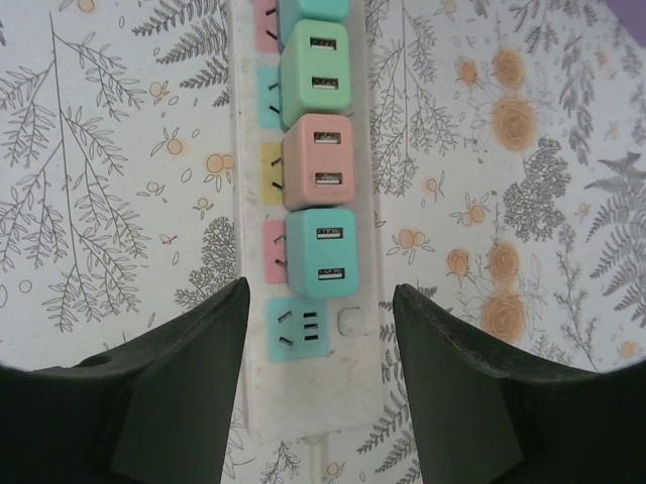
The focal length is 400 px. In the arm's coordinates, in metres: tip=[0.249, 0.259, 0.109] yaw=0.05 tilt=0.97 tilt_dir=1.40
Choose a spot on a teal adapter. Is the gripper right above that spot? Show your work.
Teal adapter: at (321, 234)
Spot straight below the gripper: (302, 287)
Gap right in the picture ~ 0.007 m
Gap up in the picture ~ 0.023 m
Picture right, in the arm's axes = (cos(yaw), sin(yaw)) = (cos(0.05), sin(0.05)) = (0.999, 0.050)
Picture up, in the arm's axes = (-sin(yaw), cos(yaw)) = (-0.050, 0.999)
Move = gap right * picture right + gap up * picture up = 0.007 * (0.999, 0.050) + 0.023 * (-0.050, 0.999) = (0.006, 0.023) m
Goal = tip + move = (0.249, 0.259) + (0.006, 0.023) = (0.255, 0.282) m
Length of the move = sqrt(0.006**2 + 0.023**2) = 0.024 m
Lined up (within 0.02 m)? 0.024 >= 0.02, so no
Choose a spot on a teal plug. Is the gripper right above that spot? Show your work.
Teal plug: at (315, 59)
Spot straight below the gripper: (302, 287)
Gap right in the picture ~ 0.003 m
Gap up in the picture ~ 0.100 m
Picture right, in the arm's axes = (cos(yaw), sin(yaw)) = (cos(0.05), sin(0.05)) = (0.999, 0.050)
Picture up, in the arm's axes = (-sin(yaw), cos(yaw)) = (-0.050, 0.999)
Move = gap right * picture right + gap up * picture up = 0.003 * (0.999, 0.050) + 0.100 * (-0.050, 0.999) = (-0.002, 0.100) m
Goal = tip + move = (0.249, 0.259) + (-0.002, 0.100) = (0.247, 0.359) m
Length of the move = sqrt((-0.002)**2 + 0.100**2) = 0.100 m
Lined up (within 0.02 m)? 0.100 >= 0.02, so no
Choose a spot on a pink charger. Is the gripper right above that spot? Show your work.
Pink charger: at (319, 143)
Spot straight below the gripper: (302, 287)
Gap right in the picture ~ 0.005 m
Gap up in the picture ~ 0.063 m
Picture right, in the arm's axes = (cos(yaw), sin(yaw)) = (cos(0.05), sin(0.05)) = (0.999, 0.050)
Picture up, in the arm's axes = (-sin(yaw), cos(yaw)) = (-0.050, 0.999)
Move = gap right * picture right + gap up * picture up = 0.005 * (0.999, 0.050) + 0.063 * (-0.050, 0.999) = (0.002, 0.063) m
Goal = tip + move = (0.249, 0.259) + (0.002, 0.063) = (0.251, 0.322) m
Length of the move = sqrt(0.002**2 + 0.063**2) = 0.063 m
Lined up (within 0.02 m)? 0.063 >= 0.02, so no
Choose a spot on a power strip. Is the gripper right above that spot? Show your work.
Power strip: at (297, 398)
Spot straight below the gripper: (302, 287)
Gap right in the picture ~ 0.009 m
Gap up in the picture ~ -0.063 m
Picture right, in the arm's axes = (cos(yaw), sin(yaw)) = (cos(0.05), sin(0.05)) = (0.999, 0.050)
Picture up, in the arm's axes = (-sin(yaw), cos(yaw)) = (-0.050, 0.999)
Move = gap right * picture right + gap up * picture up = 0.009 * (0.999, 0.050) + (-0.063) * (-0.050, 0.999) = (0.012, -0.062) m
Goal = tip + move = (0.249, 0.259) + (0.012, -0.062) = (0.261, 0.197) m
Length of the move = sqrt(0.012**2 + (-0.062)**2) = 0.063 m
Lined up (within 0.02 m)? 0.063 >= 0.02, so no
